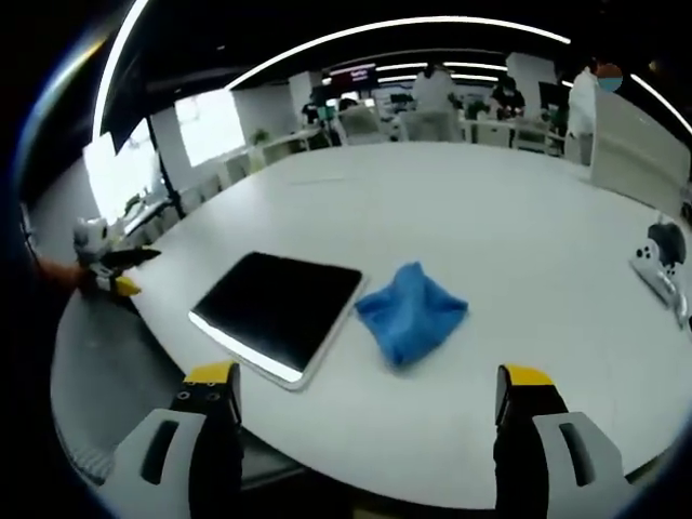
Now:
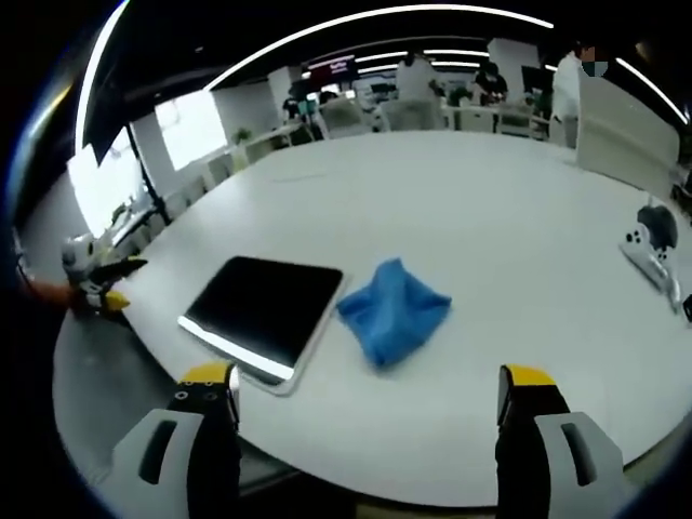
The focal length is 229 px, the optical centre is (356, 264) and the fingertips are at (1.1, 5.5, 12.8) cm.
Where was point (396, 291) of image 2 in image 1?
[415, 293]
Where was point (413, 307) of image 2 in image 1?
[432, 309]
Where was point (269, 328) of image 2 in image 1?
[284, 324]
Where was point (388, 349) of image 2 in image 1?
[407, 348]
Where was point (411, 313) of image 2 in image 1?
[430, 314]
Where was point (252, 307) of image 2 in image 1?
[266, 304]
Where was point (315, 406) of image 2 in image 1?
[328, 402]
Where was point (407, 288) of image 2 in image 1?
[427, 291]
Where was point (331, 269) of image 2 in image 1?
[350, 270]
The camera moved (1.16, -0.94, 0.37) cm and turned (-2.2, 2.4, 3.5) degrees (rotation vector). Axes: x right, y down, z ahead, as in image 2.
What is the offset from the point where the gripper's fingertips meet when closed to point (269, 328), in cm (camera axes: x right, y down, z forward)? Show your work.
In image 1: (284, 324)
Lens distortion: too large to triangulate
Depth ≈ 23.1 cm
Right of the camera ≈ -9.5 cm
Down from the camera ≈ 7.0 cm
From the fingertips = (right, down, depth) - fingertips = (-9.5, 7.0, 23.1) - (1.1, 5.5, 12.8) = (-10.6, 1.5, 10.3) cm
Would closing now pinch that exact spot? no
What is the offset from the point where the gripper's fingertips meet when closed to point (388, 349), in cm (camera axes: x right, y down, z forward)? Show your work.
In image 1: (407, 348)
Lens distortion: small
Without the rotation = (407, 348) rotated by (2.2, -2.4, -3.5) degrees = (401, 335)
Disparity in y = 335 - 349 = -14 px
Pixels from centre = 335 - 264 = 71 px
Depth = (focal length × move down - pixels from centre × move ahead) / disparity = (229 × (-0.94) - 71 × 0.37) / (-14) = (-215.26 - 26.27) / (-14) = -241.53 / (-14) = 17.3 cm
Right of the camera ≈ 2.5 cm
Down from the camera ≈ 6.8 cm
From the fingertips = (right, down, depth) - fingertips = (2.5, 6.8, 17.3) - (1.1, 5.5, 12.8) = (1.4, 1.3, 4.5) cm
Would closing now pinch that exact spot? no
